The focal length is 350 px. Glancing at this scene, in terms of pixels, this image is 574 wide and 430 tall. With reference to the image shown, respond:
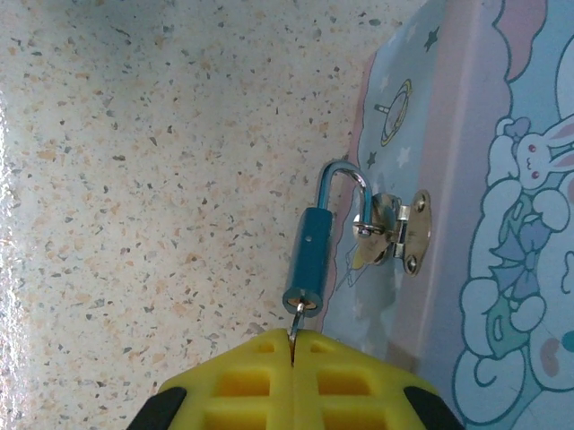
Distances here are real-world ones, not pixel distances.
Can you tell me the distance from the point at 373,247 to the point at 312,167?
60 mm

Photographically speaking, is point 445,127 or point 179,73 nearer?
point 445,127

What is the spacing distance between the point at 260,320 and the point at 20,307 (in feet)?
0.29

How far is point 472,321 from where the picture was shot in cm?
6.8

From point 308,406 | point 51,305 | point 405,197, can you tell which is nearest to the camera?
point 308,406

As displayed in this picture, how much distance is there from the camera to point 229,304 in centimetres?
14.3

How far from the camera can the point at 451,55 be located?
78 millimetres

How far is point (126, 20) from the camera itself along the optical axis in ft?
0.44

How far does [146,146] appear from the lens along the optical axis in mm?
135

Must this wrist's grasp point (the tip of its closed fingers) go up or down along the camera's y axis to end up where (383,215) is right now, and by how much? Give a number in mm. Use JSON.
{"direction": "up", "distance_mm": 35}

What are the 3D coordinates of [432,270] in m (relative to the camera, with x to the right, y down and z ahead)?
(0.030, 0.011, 0.072)

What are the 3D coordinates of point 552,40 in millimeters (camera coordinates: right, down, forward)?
(54, -36, 71)

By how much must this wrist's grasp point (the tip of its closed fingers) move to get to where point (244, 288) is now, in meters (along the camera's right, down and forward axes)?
(-0.019, -0.006, 0.051)

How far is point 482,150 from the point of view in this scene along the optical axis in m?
0.07

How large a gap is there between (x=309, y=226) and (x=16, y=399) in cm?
12.6

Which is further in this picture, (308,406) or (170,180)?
(170,180)

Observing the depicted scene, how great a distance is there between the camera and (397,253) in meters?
0.09

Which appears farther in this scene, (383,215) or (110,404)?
(110,404)

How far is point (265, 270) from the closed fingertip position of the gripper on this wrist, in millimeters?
56

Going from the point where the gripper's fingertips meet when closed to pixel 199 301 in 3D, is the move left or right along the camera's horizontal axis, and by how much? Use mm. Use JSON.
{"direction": "left", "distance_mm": 37}

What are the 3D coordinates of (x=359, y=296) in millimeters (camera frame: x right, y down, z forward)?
(22, 24, 107)

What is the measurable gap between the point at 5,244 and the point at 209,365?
10.1 centimetres

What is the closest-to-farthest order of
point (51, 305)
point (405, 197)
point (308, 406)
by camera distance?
point (308, 406) < point (405, 197) < point (51, 305)

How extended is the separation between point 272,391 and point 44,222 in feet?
0.36

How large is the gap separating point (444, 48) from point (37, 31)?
13.8 cm

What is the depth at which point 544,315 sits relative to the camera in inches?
2.62

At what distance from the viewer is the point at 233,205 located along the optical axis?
0.14 metres
